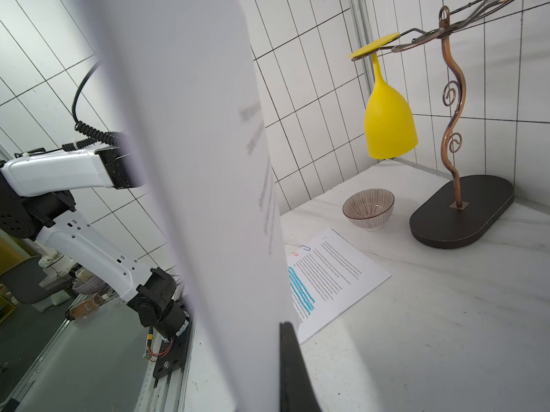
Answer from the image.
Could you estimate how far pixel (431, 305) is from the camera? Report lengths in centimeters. approximately 35.9 cm
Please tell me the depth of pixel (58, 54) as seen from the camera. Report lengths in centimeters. approximately 57.1 cm
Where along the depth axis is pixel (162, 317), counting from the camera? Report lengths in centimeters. approximately 49.4 cm
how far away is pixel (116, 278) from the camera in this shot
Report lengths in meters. approximately 0.446 m
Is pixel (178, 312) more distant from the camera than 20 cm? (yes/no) yes
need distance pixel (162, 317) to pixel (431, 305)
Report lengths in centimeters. approximately 50.9 cm
